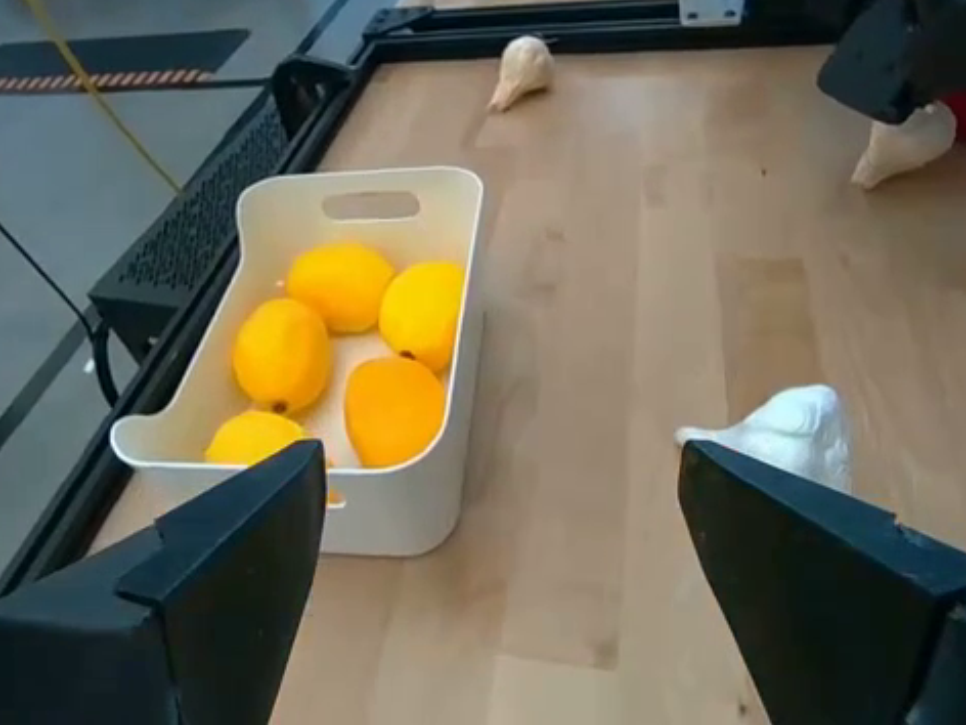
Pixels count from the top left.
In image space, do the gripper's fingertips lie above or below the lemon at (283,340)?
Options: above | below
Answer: below
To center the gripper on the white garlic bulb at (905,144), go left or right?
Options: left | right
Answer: right
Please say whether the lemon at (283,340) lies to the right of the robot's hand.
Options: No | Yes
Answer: No
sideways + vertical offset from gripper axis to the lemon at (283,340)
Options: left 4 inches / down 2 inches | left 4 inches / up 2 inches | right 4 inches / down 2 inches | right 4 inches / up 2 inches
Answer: left 4 inches / down 2 inches
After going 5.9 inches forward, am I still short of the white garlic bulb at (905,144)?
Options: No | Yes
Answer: Yes
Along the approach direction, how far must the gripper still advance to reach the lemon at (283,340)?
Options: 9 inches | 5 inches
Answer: 9 inches
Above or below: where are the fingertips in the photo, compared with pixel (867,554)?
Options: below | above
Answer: above
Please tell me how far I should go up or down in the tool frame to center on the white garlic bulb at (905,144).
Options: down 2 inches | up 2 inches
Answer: up 2 inches
